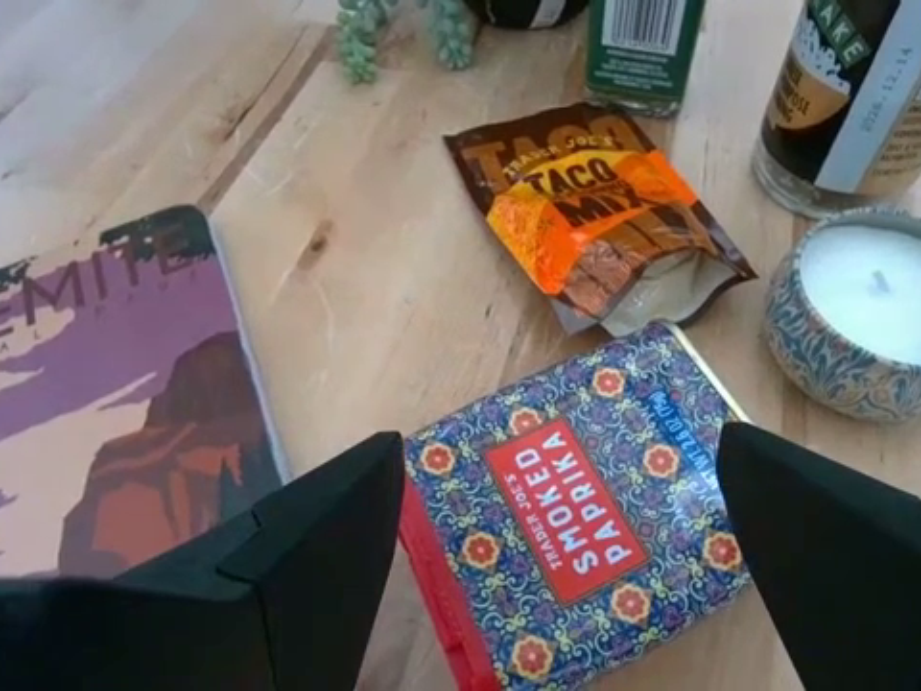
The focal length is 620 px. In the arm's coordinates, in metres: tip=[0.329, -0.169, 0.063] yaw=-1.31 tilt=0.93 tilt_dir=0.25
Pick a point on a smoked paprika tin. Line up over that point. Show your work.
Smoked paprika tin: pixel (584, 501)
Going straight down, the gripper lands at: (548, 512)
Error right in the image ≈ 0.008 m
Error up in the image ≈ 0.002 m
Image right, in the arm's axes = (cos(yaw), sin(yaw)) = (cos(-1.31), sin(-1.31)) = (0.258, -0.966)
Image up, in the arm's axes = (-sin(yaw), cos(yaw)) = (0.966, 0.258)
Move = error right × image right + error up × image up = 0.008 × (0.258, -0.966) + 0.002 × (0.966, 0.258) = (0.004, -0.007) m
New position = tip + move = (0.329, -0.169) + (0.004, -0.007) = (0.333, -0.176) m
Distance to move = √(0.004² + (-0.007)²) = 0.008 m
Lined up before the move (within 0.02 m)? 0.008 < 0.02, so yes
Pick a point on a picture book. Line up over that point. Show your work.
Picture book: pixel (39, 423)
Going straight down, the gripper lands at: (548, 512)
Error right in the image ≈ -0.153 m
Error up in the image ≈ 0.042 m
Image right, in the arm's axes = (cos(yaw), sin(yaw)) = (cos(-1.31), sin(-1.31)) = (0.258, -0.966)
Image up, in the arm's axes = (-sin(yaw), cos(yaw)) = (0.966, 0.258)
Move = error right × image right + error up × image up = -0.153 × (0.258, -0.966) + 0.042 × (0.966, 0.258) = (0.001, 0.159) m
New position = tip + move = (0.329, -0.169) + (0.001, 0.159) = (0.330, -0.010) m
Distance to move = √(0.001² + 0.159²) = 0.159 m
Lined up before the move (within 0.02 m)? 0.159 ≥ 0.02, so no
